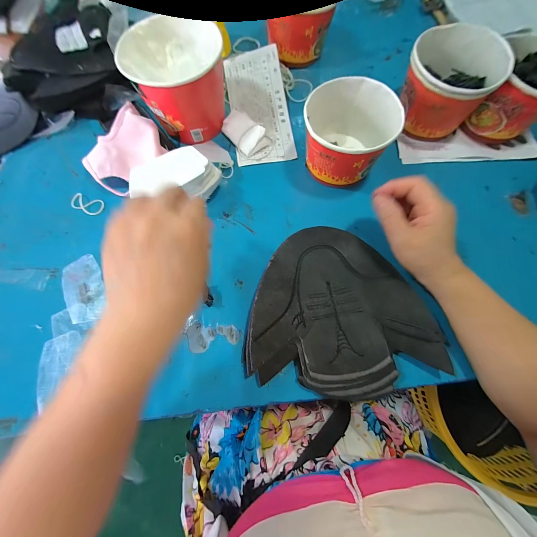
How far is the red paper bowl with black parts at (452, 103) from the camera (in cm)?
34.6
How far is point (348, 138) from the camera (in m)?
0.286
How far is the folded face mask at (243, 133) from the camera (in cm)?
37.6
